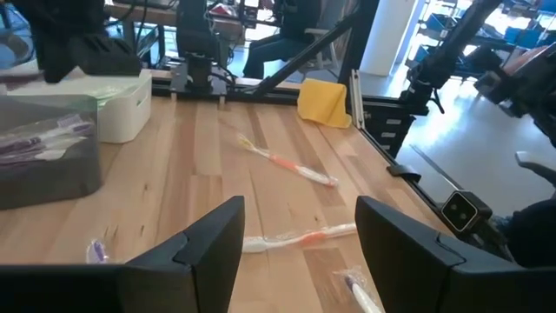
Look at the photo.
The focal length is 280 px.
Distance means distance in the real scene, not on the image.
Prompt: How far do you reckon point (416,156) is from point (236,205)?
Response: About 2708 mm

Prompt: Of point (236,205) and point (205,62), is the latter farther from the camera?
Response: Yes

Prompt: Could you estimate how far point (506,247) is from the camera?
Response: About 349 mm

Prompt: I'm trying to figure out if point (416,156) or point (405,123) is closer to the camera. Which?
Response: Point (405,123)

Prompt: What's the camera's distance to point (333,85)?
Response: About 625 mm

